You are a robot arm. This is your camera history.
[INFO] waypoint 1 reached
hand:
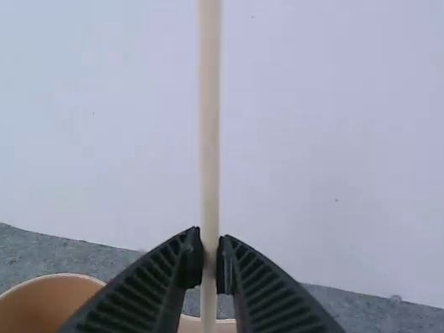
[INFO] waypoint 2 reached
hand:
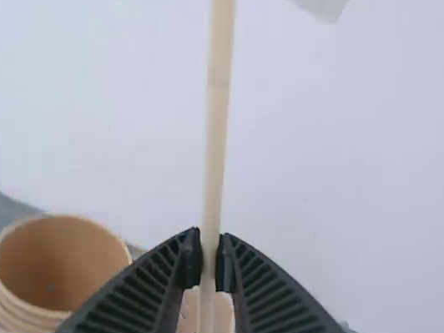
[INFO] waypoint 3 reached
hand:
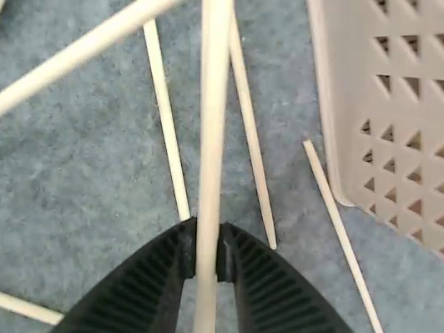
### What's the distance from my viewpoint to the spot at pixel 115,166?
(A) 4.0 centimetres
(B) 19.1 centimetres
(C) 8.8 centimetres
B

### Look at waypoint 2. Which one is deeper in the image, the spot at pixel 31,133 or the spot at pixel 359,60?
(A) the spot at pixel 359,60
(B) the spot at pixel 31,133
B

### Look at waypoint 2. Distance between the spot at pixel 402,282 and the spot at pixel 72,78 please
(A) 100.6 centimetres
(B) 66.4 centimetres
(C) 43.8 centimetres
C

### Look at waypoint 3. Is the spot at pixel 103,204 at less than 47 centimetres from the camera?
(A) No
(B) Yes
B

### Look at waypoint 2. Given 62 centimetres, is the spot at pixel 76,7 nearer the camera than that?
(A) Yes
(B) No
A

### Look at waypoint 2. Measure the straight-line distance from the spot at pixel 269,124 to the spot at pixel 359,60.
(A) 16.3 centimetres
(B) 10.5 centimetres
B

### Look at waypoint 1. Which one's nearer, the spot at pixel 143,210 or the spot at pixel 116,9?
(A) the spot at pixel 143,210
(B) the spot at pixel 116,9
B

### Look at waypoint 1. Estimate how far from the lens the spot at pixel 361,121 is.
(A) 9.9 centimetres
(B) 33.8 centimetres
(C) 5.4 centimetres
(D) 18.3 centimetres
B

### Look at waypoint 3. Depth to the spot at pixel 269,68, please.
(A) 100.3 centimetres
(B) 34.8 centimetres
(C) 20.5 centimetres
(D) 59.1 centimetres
C

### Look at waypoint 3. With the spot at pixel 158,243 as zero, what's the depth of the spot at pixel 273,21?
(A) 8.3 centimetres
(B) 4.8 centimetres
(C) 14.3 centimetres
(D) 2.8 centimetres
A

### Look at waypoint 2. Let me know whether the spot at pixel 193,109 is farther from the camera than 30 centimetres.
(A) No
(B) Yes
B

